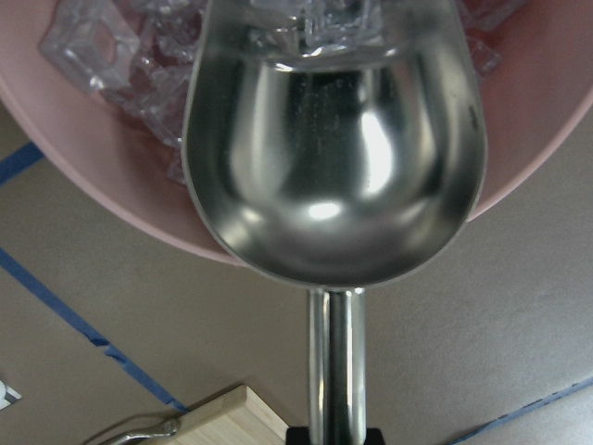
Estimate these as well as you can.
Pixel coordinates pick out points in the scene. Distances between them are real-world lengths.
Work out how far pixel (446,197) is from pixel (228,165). 6.8 centimetres.
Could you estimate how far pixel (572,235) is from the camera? 29.4 centimetres.
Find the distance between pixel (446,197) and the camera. 13.2 centimetres.
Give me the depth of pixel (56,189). 23.8 centimetres.
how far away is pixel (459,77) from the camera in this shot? 13.4 centimetres.
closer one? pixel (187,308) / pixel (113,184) Pixel (113,184).
